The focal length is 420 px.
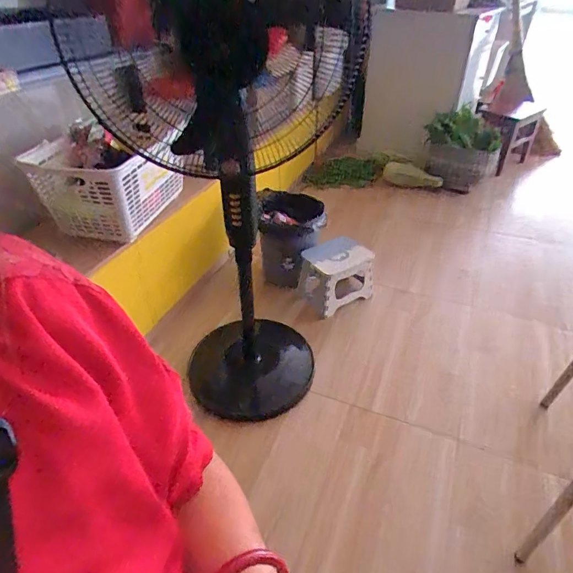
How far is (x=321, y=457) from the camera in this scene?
1149 mm

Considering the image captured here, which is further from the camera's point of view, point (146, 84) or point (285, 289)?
point (285, 289)

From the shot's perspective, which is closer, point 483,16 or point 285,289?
point 285,289

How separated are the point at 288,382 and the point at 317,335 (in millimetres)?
203

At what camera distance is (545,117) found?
2.182 metres

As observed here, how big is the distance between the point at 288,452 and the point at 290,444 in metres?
0.022

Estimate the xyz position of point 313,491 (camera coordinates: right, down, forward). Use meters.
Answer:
(0.069, 0.531, 1.100)

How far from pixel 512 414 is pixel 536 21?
186.7 cm

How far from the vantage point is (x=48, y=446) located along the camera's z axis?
0.223m

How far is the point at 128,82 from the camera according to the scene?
74.4 centimetres

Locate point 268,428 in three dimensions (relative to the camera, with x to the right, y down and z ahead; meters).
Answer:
(-0.053, 0.406, 1.213)

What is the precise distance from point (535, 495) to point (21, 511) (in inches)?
41.69

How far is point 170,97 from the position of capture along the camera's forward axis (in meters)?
0.733

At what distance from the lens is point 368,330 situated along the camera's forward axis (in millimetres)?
1472

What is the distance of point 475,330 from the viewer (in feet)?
4.274

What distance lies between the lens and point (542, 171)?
2.451m

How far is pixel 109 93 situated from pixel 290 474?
3.232 feet

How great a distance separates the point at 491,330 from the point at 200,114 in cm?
102.4

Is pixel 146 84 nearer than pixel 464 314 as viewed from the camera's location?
Yes

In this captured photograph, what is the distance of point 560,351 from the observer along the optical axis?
3.841 feet

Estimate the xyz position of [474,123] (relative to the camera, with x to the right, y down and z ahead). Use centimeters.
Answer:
(85.2, -73.9, 191.7)

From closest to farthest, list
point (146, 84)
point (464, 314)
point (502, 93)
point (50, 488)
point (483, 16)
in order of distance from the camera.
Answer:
1. point (50, 488)
2. point (146, 84)
3. point (464, 314)
4. point (483, 16)
5. point (502, 93)

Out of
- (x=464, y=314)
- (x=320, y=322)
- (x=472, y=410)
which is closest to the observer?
(x=472, y=410)
